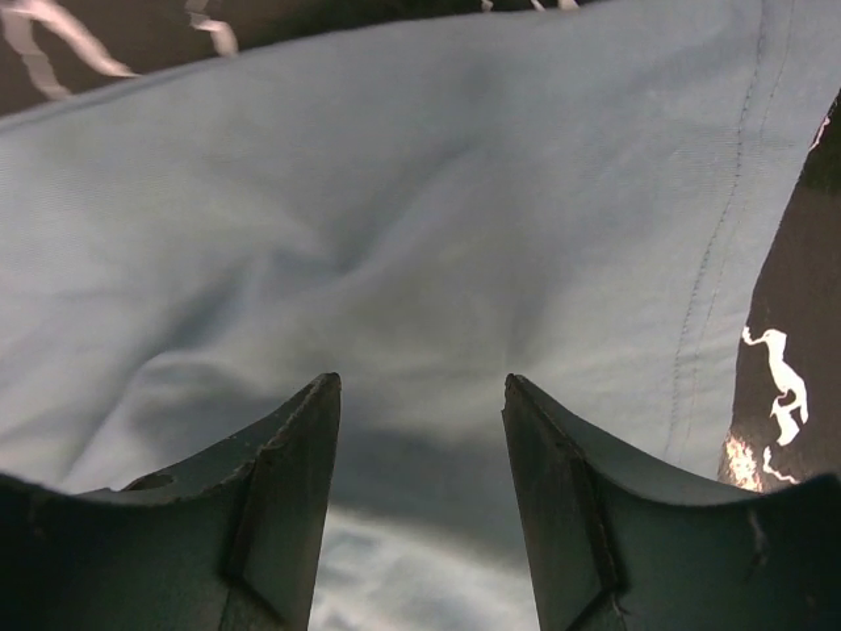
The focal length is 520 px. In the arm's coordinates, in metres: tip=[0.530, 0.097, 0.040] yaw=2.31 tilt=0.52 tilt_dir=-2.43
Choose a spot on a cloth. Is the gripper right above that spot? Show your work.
Cloth: at (425, 210)
Where the gripper would land: (419, 349)
Error right in the picture ≈ 0.003 m
Error up in the picture ≈ 0.046 m
Picture right, in the arm's axes = (cos(yaw), sin(yaw)) = (cos(2.31), sin(2.31)) = (-0.674, 0.739)
Picture up, in the arm's axes = (-sin(yaw), cos(yaw)) = (-0.739, -0.674)
Move = error right × picture right + error up × picture up = 0.003 × (-0.674, 0.739) + 0.046 × (-0.739, -0.674) = (-0.036, -0.029) m
Goal = tip + move = (0.530, 0.097) + (-0.036, -0.029) = (0.494, 0.068) m
Distance to move = √((-0.036)² + (-0.029)²) = 0.046 m
Lined up (within 0.02 m)? 0.046 ≥ 0.02, so no
